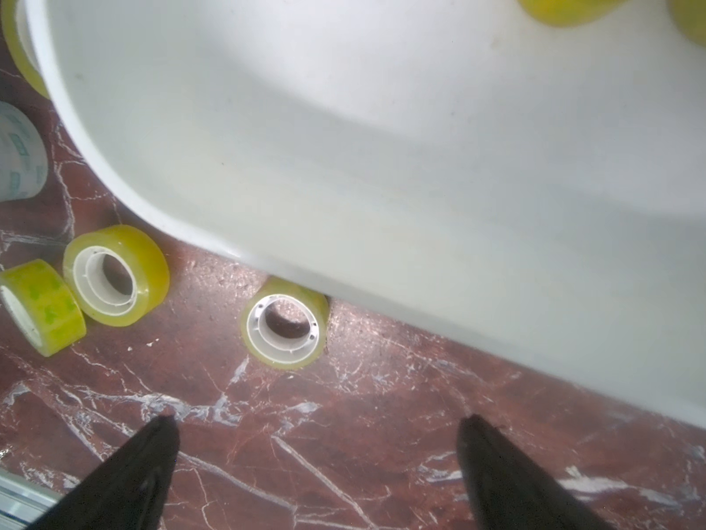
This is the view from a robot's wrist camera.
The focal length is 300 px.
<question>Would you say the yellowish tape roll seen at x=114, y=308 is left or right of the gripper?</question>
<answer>Pretty sure it's left.</answer>
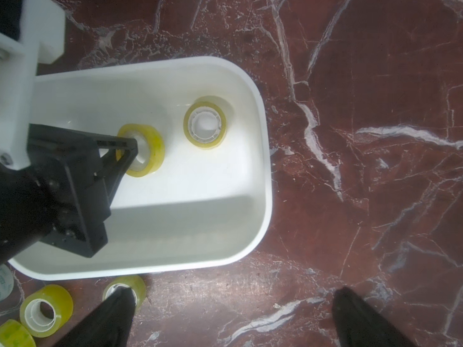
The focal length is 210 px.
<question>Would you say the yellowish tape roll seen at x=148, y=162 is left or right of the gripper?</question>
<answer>Pretty sure it's left.</answer>
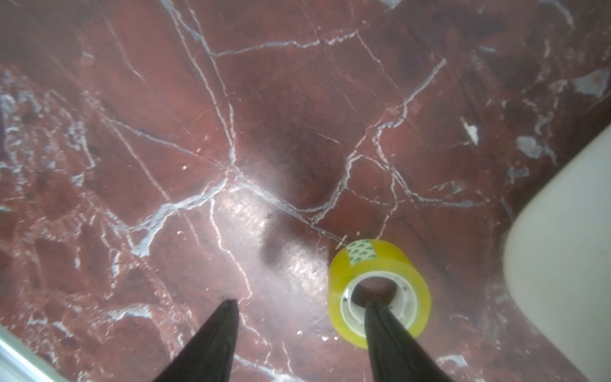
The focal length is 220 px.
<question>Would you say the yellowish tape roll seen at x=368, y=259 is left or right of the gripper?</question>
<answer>Pretty sure it's right.</answer>
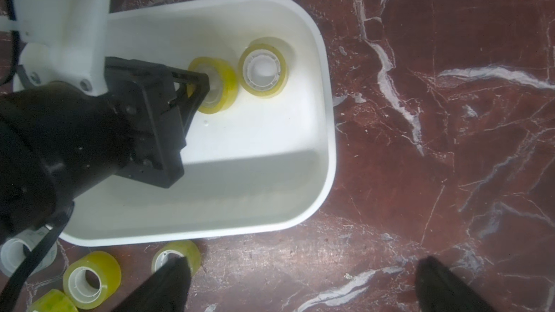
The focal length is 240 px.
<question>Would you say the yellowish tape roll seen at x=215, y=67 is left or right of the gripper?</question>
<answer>Pretty sure it's left.</answer>
